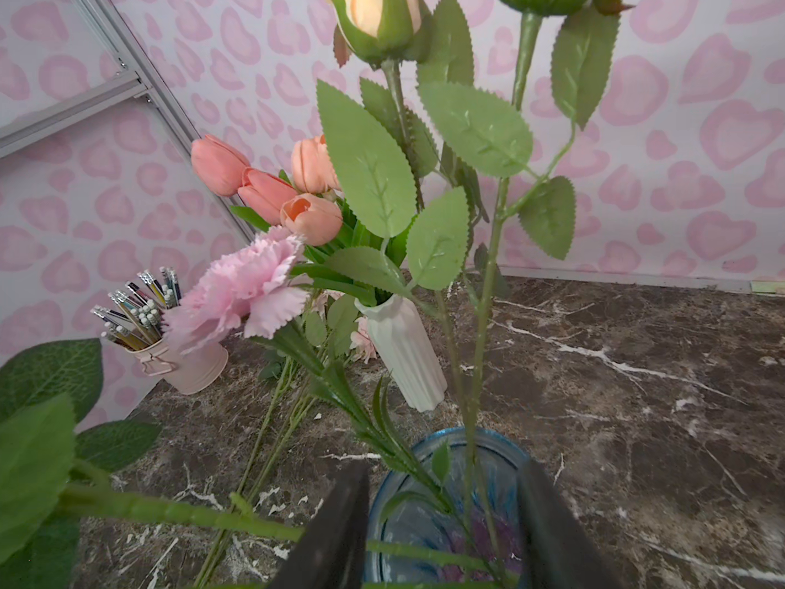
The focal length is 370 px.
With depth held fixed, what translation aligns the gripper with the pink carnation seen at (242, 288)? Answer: Approximately 3.3 inches left and 0.5 inches up.
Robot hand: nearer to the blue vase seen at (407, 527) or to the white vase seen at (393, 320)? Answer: The blue vase is the closer one.
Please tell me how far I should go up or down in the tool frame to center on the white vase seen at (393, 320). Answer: Shift 5.2 inches down.
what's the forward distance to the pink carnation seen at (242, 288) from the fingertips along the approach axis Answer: Looks like 2.8 inches.
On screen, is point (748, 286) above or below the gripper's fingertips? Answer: Point (748, 286) appears above the gripper's fingertips in the photo.
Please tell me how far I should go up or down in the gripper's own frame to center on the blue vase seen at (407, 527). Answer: It's 4.8 inches down.
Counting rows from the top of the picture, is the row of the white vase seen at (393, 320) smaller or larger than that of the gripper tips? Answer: The row number is smaller for the white vase seen at (393, 320).
